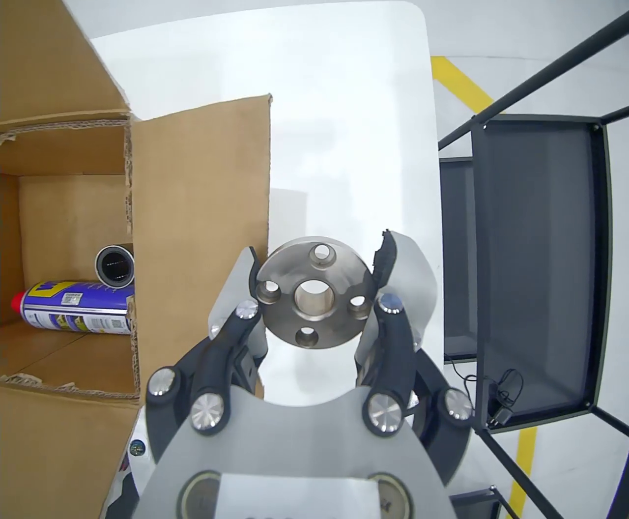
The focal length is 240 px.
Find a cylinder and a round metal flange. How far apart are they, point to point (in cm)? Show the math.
Cylinder: at (114, 266), depth: about 27.6 cm
Round metal flange: at (314, 319), depth: about 11.7 cm
Difference across the image: about 23.1 cm
Depth difference = 27.6 - 11.7 = 15.9 cm
Straight-line distance = sqrt(difference across the image^2 + depth difference^2) = sqrt(23.1^2 + 15.9^2) = 28.0 cm
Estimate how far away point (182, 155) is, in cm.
15.7
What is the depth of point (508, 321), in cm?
55.2
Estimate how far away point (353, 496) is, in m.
0.042
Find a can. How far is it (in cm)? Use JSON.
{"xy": [74, 305], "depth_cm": 27.8}
